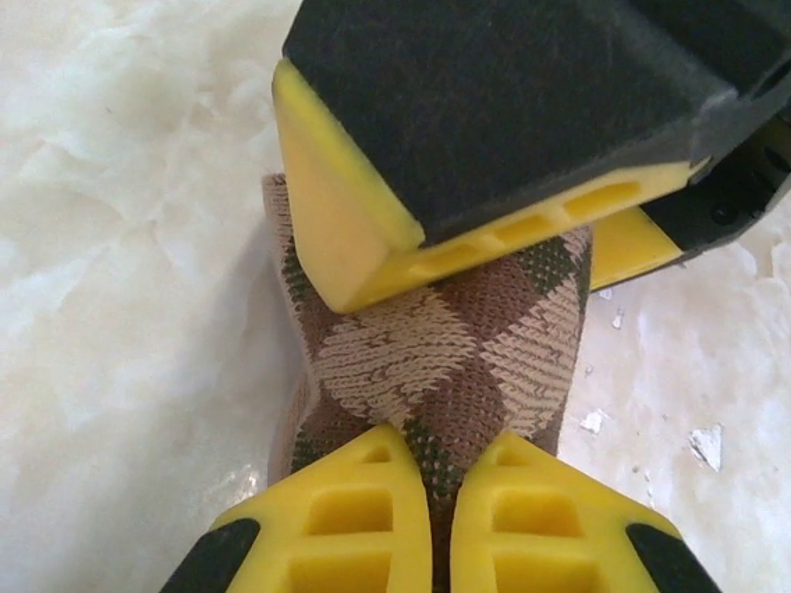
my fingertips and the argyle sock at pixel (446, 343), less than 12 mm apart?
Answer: No.
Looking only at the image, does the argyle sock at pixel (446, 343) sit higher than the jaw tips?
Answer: Yes.
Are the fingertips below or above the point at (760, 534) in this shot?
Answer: Above.
